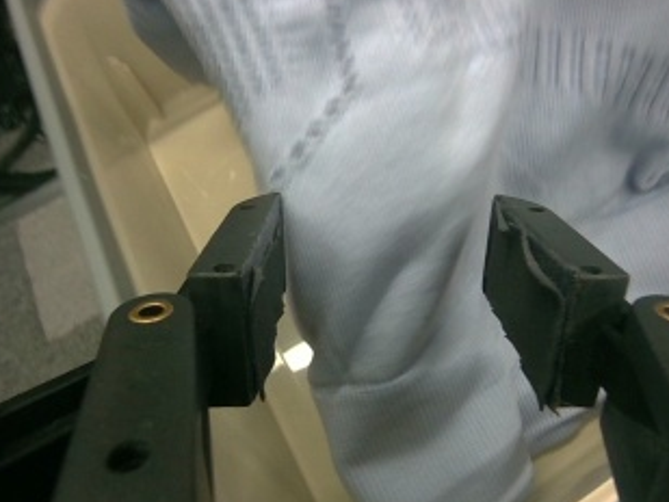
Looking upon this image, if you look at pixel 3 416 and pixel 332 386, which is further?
pixel 332 386

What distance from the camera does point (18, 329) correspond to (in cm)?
103.6

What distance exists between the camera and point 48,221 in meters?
1.17

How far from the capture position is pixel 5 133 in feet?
4.24

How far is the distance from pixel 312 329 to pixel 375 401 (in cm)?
2.3

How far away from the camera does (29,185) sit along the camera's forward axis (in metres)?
1.18

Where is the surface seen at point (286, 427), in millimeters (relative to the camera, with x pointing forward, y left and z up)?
(169, 17, -63)

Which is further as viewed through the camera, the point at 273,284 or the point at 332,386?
the point at 332,386

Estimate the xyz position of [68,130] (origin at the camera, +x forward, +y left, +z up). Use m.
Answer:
(0.145, 0.080, 0.036)

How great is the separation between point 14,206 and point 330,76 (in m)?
1.34

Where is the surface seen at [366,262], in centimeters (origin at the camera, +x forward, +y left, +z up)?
(10.0, -0.7, -0.3)

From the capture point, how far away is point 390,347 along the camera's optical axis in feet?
0.35

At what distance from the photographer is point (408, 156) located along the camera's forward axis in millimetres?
105

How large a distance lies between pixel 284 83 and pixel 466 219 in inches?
1.93

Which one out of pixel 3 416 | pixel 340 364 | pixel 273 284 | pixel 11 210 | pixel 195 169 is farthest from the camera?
pixel 11 210

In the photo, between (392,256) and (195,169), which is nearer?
(392,256)

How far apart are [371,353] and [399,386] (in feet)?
0.04

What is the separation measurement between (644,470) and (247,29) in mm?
99

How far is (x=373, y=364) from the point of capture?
4.29 inches

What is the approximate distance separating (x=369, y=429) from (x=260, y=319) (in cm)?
5.3

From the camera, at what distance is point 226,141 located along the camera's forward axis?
0.24 metres

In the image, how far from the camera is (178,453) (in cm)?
4.9

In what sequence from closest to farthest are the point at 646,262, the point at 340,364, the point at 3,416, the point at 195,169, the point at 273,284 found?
the point at 3,416
the point at 273,284
the point at 340,364
the point at 646,262
the point at 195,169
